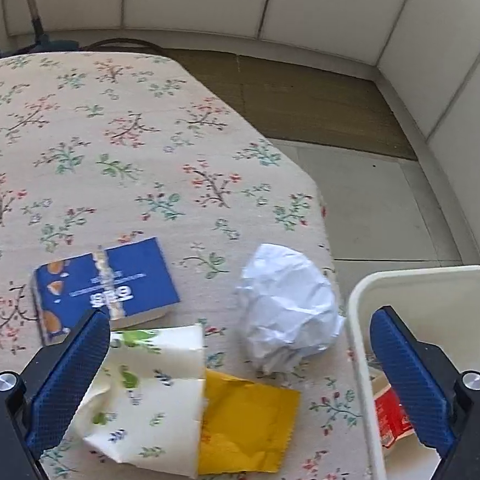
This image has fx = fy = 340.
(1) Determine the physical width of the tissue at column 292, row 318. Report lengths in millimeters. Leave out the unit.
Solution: 58
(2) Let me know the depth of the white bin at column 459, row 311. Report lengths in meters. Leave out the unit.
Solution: 0.337
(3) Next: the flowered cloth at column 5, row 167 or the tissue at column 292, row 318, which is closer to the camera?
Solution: tissue
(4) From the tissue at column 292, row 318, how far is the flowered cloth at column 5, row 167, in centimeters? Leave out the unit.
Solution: 29.2
